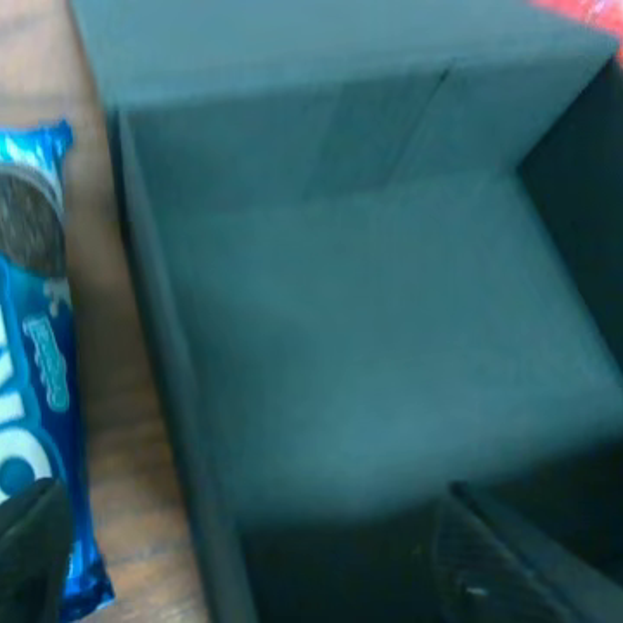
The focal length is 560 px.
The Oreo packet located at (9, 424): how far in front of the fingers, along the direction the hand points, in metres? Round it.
0.07m

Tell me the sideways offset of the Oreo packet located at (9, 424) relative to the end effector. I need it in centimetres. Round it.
Left: 7cm

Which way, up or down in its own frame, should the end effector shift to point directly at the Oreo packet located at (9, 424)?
Down

